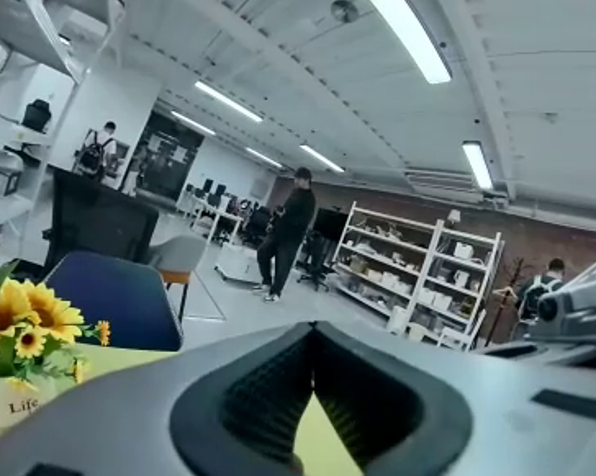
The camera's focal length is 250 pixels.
the point at (x=487, y=290) compared to the point at (x=308, y=54), nearer:
the point at (x=308, y=54)
depth of the point at (x=198, y=215):
14.7 ft
the point at (x=442, y=128) camera depth:
8.9 ft
farthest of the point at (x=444, y=285) and the point at (x=220, y=296):
the point at (x=444, y=285)
distance camera to the point at (x=169, y=116):
13.3 ft
